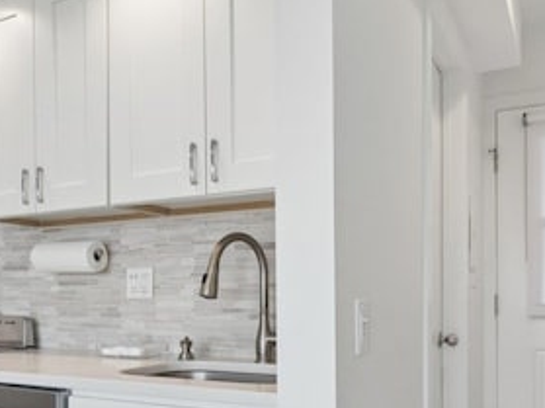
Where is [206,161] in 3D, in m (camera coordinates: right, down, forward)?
(-0.20, -0.12, 1.90)

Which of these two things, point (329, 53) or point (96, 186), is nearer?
point (329, 53)

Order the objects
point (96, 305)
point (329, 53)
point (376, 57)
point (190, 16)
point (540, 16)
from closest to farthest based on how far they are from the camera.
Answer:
point (329, 53) → point (376, 57) → point (190, 16) → point (96, 305) → point (540, 16)

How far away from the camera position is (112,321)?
2385 mm

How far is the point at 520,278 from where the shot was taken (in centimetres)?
341

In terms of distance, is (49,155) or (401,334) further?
(49,155)

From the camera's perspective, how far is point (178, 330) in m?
2.26

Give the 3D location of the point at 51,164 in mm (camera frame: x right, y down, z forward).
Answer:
(-775, -134, 2148)

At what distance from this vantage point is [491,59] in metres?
3.16

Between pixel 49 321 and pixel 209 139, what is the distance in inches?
46.3

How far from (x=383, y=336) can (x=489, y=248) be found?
2165 mm

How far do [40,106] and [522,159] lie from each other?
248cm

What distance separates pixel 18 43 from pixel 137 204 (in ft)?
2.55

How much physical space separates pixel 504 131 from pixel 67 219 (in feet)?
7.71

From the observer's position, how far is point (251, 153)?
184 centimetres

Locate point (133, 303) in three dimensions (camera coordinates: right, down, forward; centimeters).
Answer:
(-54, 39, 236)

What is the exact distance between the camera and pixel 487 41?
2926mm

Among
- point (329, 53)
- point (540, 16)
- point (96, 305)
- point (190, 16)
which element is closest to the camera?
point (329, 53)

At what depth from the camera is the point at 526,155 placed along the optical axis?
3481mm

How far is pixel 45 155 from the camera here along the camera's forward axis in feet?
7.10

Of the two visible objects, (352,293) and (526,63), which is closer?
(352,293)

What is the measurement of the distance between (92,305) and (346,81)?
62.1 inches

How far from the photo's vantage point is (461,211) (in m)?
2.83
